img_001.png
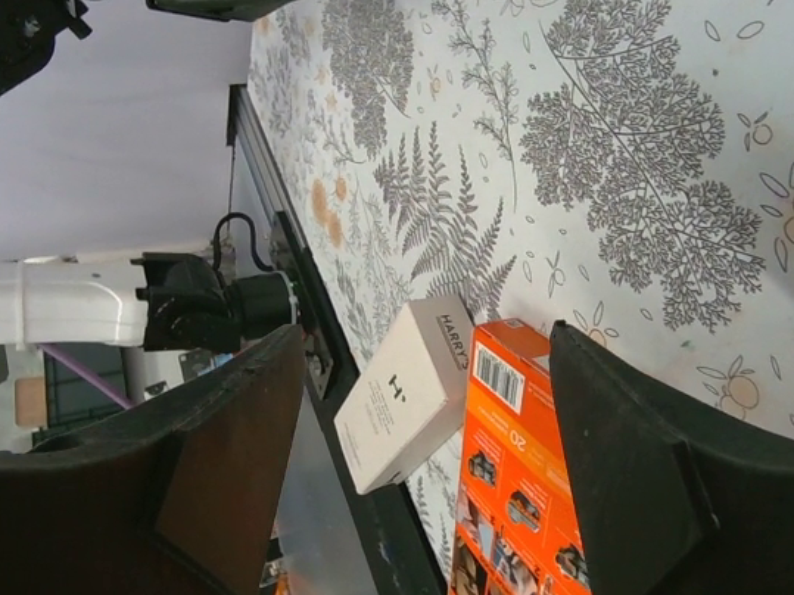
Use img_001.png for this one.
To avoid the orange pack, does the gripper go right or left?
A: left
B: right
A

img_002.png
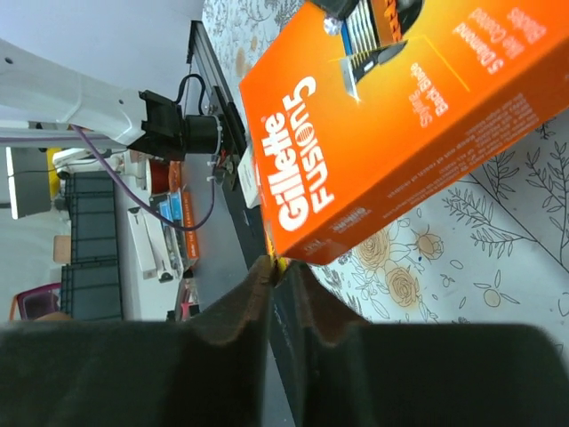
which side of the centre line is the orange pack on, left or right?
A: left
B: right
B

